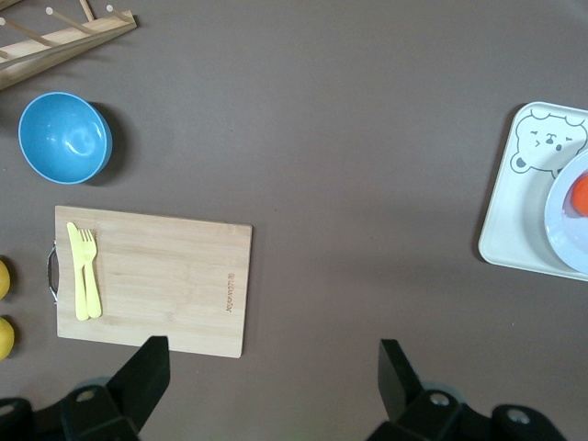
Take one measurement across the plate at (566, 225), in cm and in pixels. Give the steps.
Actual size ≈ 16.3 cm
Opposite edges: (565, 165), (565, 263)
Size in pixels = 263 - 165 = 98 px
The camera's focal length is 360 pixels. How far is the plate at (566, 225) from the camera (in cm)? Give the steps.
Depth = focal length · actual size / size in pixels = 360 · 16.3 / 98 = 59.9 cm
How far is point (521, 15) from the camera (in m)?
0.539
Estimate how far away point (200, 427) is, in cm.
66.3
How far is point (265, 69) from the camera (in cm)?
55.7
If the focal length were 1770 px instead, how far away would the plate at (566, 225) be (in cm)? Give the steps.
Depth = focal length · actual size / size in pixels = 1770 · 16.3 / 98 = 294.4 cm
